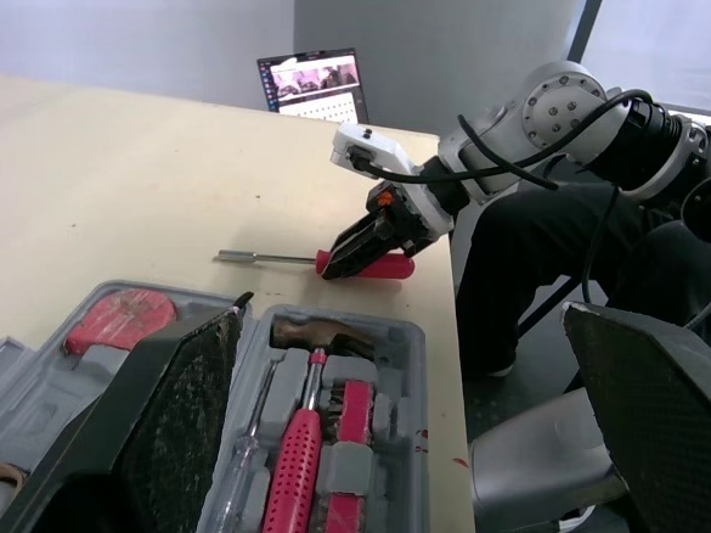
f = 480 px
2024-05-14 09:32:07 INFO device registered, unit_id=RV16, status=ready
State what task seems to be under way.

Packing or unpacking a tool kit

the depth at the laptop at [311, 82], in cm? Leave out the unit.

101.7

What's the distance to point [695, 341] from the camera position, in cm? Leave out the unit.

7.3

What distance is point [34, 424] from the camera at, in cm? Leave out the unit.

26.0

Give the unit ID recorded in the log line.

RV16

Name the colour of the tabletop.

Pale cream

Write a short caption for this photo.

Robot arm handling a tool beside an open toolbox

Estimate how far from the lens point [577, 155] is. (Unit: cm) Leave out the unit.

33.4

